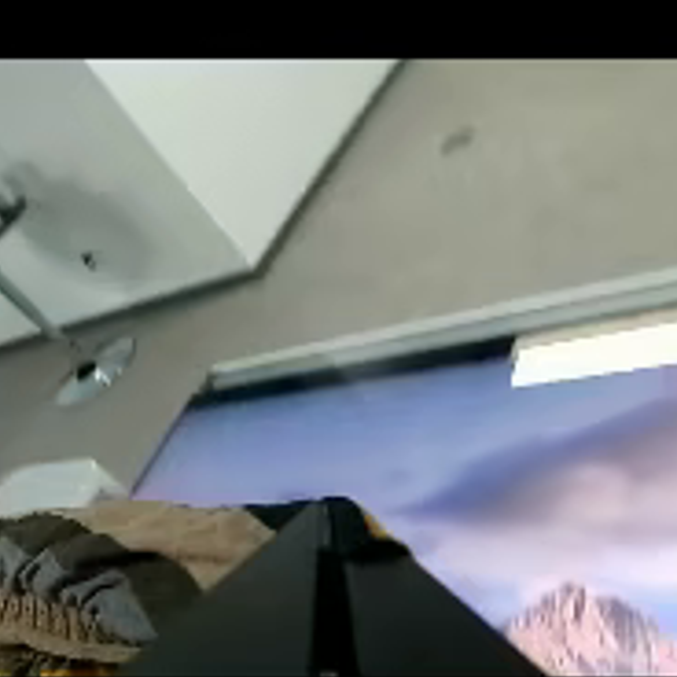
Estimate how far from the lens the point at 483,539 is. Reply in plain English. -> Looking through the camera, the point at 483,539 is about 85.2 centimeters away.
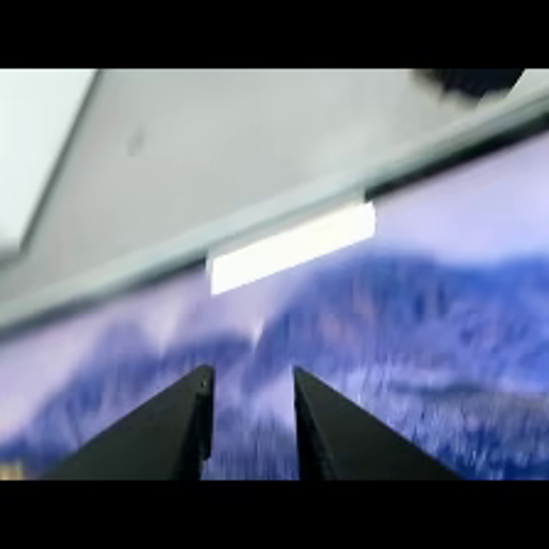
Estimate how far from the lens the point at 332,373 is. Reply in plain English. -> Looking through the camera, the point at 332,373 is about 81.8 centimeters away.
